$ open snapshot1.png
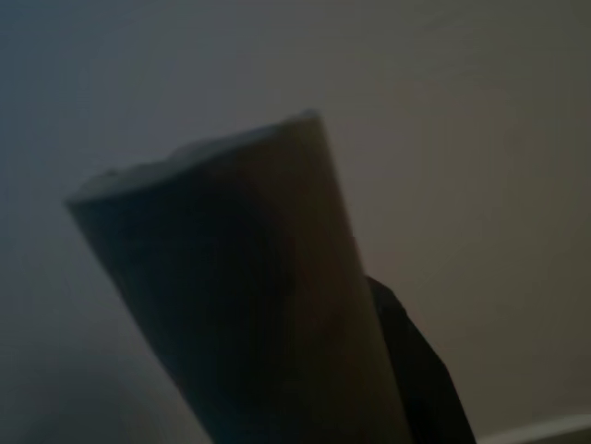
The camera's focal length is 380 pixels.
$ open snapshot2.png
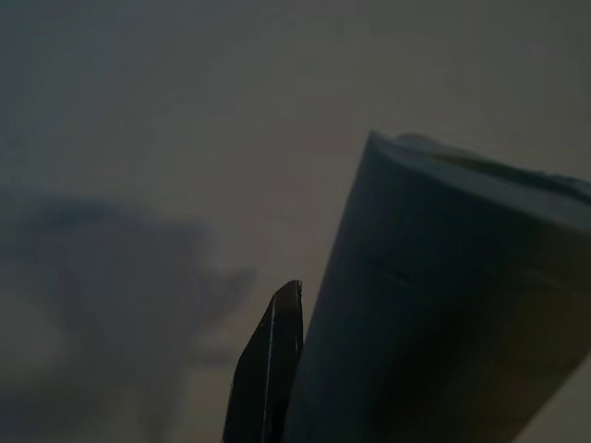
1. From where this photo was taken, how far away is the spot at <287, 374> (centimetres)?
7.4 cm
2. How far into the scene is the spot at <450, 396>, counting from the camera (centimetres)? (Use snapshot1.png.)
7.1 cm
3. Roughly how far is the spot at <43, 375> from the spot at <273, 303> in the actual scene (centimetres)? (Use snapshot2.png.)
24.8 cm
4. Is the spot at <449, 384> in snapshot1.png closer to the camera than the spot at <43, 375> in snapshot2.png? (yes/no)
Yes
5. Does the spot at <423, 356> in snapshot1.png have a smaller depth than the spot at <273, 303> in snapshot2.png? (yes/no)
Yes
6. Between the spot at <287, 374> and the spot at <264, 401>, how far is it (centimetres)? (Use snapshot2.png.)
0.7 cm
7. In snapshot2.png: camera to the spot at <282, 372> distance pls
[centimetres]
7.4 cm
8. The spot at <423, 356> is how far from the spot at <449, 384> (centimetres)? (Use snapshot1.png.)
0.9 cm
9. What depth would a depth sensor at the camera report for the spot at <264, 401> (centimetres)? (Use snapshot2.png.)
7.0 cm
